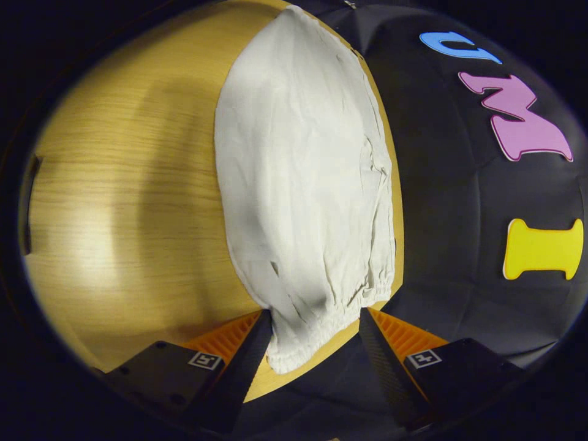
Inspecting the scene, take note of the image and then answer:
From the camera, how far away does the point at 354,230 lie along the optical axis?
228 millimetres

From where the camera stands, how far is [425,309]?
1.366 ft

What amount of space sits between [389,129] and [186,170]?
2.068 ft

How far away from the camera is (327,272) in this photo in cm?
17.9

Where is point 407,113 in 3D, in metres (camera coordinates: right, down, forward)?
(0.344, -0.392, 0.455)

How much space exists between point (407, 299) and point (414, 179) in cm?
41.1

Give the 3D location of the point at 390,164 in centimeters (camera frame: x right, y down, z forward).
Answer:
(22.1, -15.0, 39.9)

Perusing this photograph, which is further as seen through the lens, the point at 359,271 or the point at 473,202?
the point at 473,202

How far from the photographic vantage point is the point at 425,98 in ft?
1.25

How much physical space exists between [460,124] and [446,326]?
0.64 m

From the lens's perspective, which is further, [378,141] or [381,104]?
[381,104]

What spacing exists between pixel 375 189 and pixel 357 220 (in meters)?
0.11

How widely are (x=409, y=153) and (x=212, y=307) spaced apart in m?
0.62

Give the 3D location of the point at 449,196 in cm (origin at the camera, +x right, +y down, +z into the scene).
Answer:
(39.9, -7.5, 38.6)

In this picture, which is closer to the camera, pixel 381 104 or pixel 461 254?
pixel 461 254

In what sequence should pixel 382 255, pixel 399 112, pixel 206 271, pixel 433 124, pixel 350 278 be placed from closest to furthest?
pixel 206 271 < pixel 350 278 < pixel 382 255 < pixel 433 124 < pixel 399 112

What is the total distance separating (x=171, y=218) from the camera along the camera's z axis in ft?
0.30

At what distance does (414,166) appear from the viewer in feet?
1.55

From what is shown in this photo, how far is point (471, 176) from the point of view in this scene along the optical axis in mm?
323

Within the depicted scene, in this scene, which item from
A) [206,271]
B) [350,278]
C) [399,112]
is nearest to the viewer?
[206,271]

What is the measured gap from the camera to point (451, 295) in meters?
0.36

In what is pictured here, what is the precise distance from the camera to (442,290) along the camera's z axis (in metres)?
0.39

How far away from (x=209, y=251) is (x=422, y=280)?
563 millimetres
